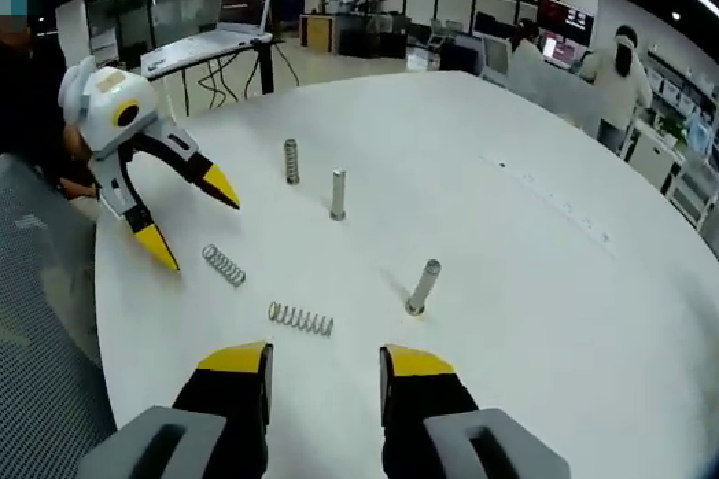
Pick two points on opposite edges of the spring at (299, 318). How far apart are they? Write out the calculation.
Actual size: about 5.4 cm
Edges: (267, 310), (332, 328)
Size in pixels = sqrt((332 - 267)^2 + (328 - 310)^2) = 67 px
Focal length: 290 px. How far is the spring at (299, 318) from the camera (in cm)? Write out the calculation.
Depth = focal length * actual size / size in pixels = 290 * 5.4 / 67 = 23.4 cm
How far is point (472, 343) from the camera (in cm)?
20.0
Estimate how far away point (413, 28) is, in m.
4.485
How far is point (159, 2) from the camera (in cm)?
378.3
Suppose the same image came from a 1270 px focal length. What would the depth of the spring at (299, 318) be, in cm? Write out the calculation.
Depth = focal length * actual size / size in pixels = 1270 * 5.4 / 67 = 102.4 cm
